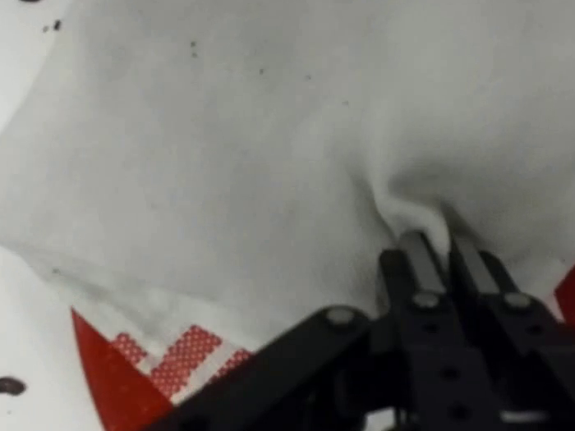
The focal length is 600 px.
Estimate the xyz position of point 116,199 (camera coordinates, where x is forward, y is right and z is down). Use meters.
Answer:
(0.185, -0.051, -0.005)

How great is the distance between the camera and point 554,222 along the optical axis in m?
0.168

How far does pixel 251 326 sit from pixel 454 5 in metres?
0.109

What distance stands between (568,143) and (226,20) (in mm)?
103

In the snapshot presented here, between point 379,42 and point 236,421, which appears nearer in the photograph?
point 236,421

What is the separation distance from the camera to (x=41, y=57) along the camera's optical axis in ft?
0.695

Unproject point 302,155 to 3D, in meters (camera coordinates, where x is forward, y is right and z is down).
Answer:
(0.175, 0.005, -0.018)

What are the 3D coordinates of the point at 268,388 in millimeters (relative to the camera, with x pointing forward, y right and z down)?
(100, -3, 29)

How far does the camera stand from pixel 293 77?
0.575 feet

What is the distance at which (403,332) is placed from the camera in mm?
117

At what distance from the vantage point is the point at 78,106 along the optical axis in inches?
7.27

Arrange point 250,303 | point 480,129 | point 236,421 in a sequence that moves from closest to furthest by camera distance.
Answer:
point 236,421 → point 480,129 → point 250,303

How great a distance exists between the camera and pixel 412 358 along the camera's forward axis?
4.03 inches

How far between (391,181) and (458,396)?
0.082 metres

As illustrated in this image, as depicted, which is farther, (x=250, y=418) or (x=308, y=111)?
(x=308, y=111)

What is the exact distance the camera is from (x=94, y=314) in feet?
0.617

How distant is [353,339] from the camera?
113 mm

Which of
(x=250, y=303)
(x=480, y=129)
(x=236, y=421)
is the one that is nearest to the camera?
(x=236, y=421)

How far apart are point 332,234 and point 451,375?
8.2 centimetres

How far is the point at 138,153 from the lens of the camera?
0.183m

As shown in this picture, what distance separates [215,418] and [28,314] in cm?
14.8

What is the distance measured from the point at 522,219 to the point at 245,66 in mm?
91

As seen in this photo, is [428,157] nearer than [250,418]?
No
